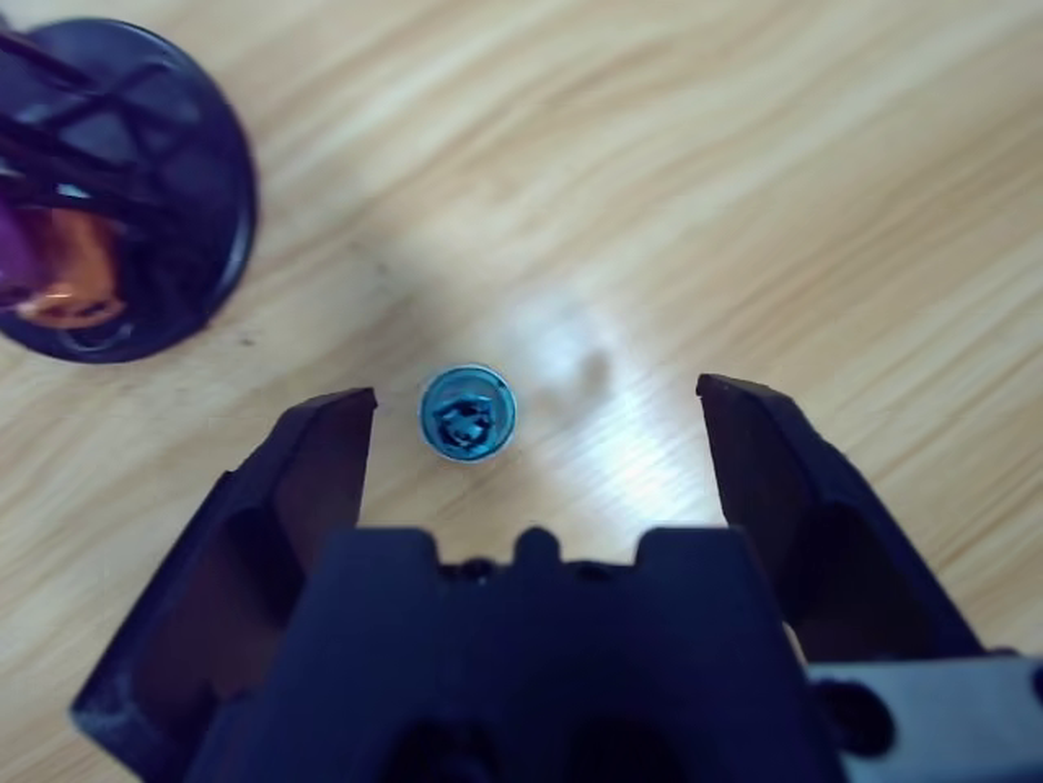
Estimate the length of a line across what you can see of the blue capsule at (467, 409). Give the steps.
Physical size ≈ 3.5 cm
Edges: (467, 366), (467, 462)
Apparent size = 462 - 366 = 96 px
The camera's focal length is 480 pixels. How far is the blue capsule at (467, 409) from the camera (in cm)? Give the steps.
Depth = focal length × physical size / apparent size = 480 × 3.5 / 96 = 17.5 cm
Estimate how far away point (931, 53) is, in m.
0.17
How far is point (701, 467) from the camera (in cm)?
18.9
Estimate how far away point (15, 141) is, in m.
0.12
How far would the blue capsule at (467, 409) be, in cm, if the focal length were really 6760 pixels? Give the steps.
Depth = focal length × physical size / apparent size = 6760 × 3.5 / 96 = 246.5 cm
